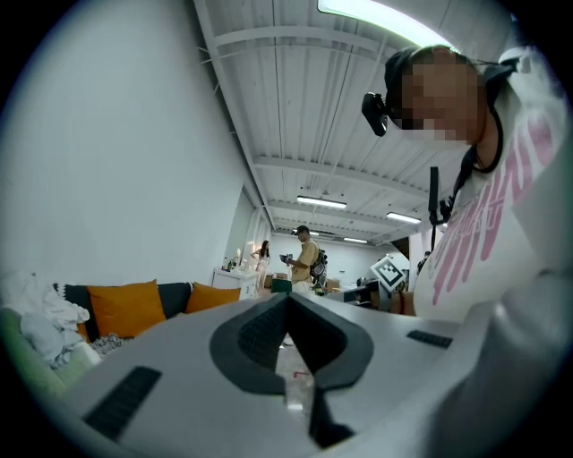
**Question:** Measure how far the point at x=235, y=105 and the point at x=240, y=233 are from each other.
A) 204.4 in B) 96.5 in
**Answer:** B)

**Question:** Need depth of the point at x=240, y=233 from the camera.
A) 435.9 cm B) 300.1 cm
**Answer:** B)

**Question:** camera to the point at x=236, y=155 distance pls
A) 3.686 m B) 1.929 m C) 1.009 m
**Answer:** B)

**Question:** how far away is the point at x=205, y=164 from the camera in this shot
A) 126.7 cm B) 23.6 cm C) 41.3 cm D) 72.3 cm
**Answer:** A)

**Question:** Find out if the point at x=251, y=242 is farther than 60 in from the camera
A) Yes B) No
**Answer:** A)

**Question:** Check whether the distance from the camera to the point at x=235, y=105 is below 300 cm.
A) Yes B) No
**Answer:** A)

